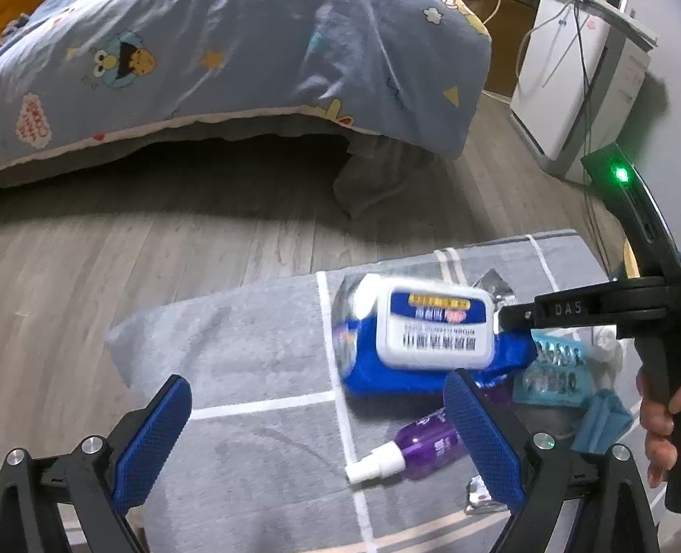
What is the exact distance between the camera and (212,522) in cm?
15.7

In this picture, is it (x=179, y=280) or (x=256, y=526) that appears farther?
(x=179, y=280)

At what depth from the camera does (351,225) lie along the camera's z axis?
0.628 meters

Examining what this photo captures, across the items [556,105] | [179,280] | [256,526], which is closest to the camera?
[256,526]

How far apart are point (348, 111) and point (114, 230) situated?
1.840ft

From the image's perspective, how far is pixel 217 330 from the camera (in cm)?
24.0

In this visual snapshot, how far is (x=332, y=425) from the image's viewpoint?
20.9 cm

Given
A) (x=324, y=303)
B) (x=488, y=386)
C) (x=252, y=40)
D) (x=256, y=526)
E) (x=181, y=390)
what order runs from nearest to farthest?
(x=181, y=390), (x=256, y=526), (x=488, y=386), (x=324, y=303), (x=252, y=40)

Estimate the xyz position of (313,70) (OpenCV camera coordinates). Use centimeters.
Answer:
(-3.6, -32.1, 42.1)

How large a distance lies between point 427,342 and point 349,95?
0.385 m

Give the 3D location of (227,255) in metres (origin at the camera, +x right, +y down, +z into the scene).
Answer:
(-0.209, -0.039, 0.565)

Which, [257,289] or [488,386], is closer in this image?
[488,386]

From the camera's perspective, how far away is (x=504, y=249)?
1.017 ft

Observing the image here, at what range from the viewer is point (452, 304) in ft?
0.747

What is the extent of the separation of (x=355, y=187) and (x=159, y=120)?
415 millimetres

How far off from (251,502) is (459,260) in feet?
0.899

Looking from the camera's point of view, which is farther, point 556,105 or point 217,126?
point 556,105

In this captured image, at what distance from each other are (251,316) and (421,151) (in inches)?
21.31

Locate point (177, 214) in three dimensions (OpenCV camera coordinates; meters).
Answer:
(-0.351, -0.137, 0.618)

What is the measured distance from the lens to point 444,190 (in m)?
0.715

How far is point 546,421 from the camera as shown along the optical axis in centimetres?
21.2

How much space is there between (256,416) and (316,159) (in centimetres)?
65.9

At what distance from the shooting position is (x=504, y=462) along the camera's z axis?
0.065 meters
